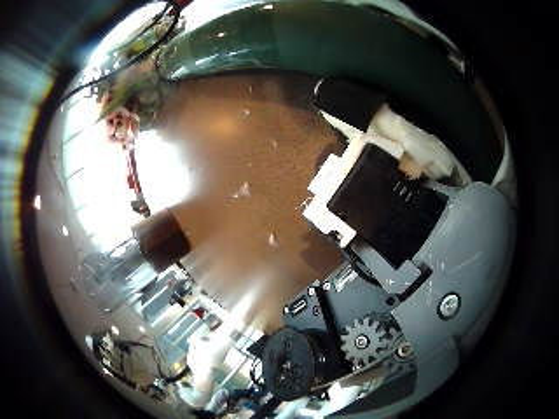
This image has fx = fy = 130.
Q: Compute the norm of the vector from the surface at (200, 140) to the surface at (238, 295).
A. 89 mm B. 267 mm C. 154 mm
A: B
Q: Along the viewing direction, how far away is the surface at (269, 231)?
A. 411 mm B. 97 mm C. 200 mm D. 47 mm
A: B
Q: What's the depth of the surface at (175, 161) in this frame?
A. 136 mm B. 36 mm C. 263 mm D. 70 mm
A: A
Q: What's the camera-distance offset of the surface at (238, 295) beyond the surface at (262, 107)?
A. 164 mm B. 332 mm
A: A
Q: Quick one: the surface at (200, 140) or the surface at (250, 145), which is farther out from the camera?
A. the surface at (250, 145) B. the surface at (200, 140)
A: B
